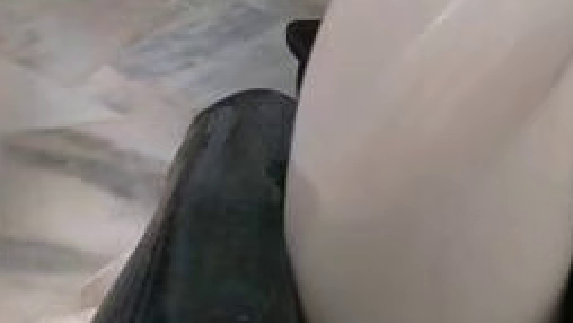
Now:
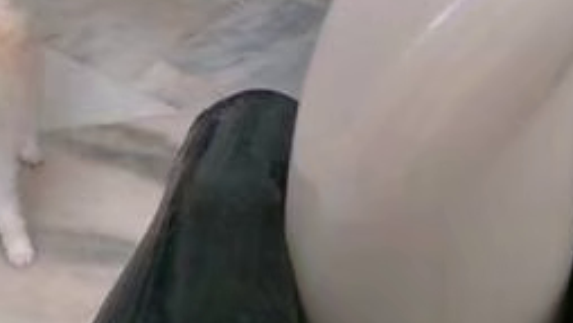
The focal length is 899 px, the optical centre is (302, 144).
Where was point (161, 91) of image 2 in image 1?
[106, 95]
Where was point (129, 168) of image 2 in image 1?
[74, 173]
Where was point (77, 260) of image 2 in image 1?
[19, 268]
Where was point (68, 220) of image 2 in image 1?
[9, 226]
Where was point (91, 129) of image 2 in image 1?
[34, 135]
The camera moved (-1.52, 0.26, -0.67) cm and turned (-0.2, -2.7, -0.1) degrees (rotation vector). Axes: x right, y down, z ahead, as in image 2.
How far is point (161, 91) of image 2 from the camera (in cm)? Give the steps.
Match in image 1: (106, 95)
Lens distortion: small
With the camera's turn undone = (106, 95) rotated by (0.2, 2.7, 0.1) degrees = (150, 92)
Shift in x = 150 - 161 = -11 px
Pixels from centre = 150 - 302 = -152 px
Depth = (focal length * move right - pixels from centre * move ahead) / shift = (899 * (-1.52) - (-152) * (-0.67)) / (-11) = (-1366.48 - 101.84) / (-11) = -1468.32 / (-11) = 133.5 cm
